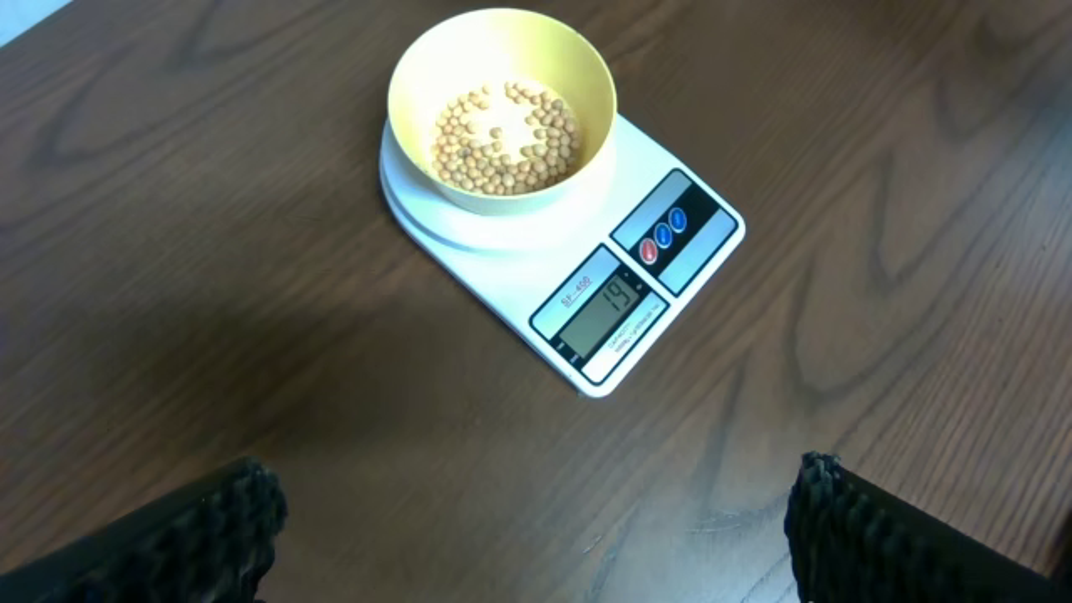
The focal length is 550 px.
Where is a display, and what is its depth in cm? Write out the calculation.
Position in the image: (615, 298)
Edges: (570, 348), (627, 286)
Span in the image = sqrt((627 - 570)^2 + (348 - 286)^2) = 84 px
Physical span ≈ 5.0 cm
Distance from the camera = focal length * physical span / span in the image = 550 * 5.0 / 84 = 32.7 cm
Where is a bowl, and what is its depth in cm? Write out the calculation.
Position in the image: (496, 44)
Edges: (389, 111), (615, 111)
Span in the image = 615 - 389 = 226 px
Physical span ≈ 11.9 cm
Distance from the camera = focal length * physical span / span in the image = 550 * 11.9 / 226 = 29.0 cm
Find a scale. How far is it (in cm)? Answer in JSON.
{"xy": [590, 268], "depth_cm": 32.0}
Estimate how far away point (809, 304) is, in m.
0.341
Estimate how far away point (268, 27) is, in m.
0.396
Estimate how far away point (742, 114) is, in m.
0.387
